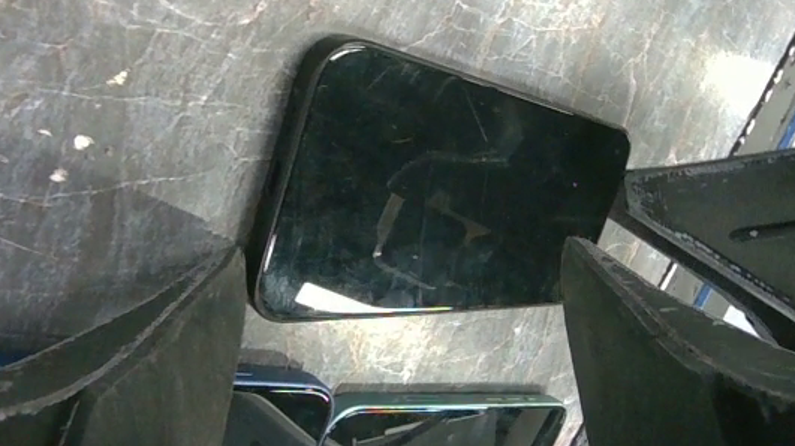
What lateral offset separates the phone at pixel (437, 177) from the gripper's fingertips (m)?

Right 0.006 m.

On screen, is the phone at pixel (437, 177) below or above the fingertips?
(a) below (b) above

b

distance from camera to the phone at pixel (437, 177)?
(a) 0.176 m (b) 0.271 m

a

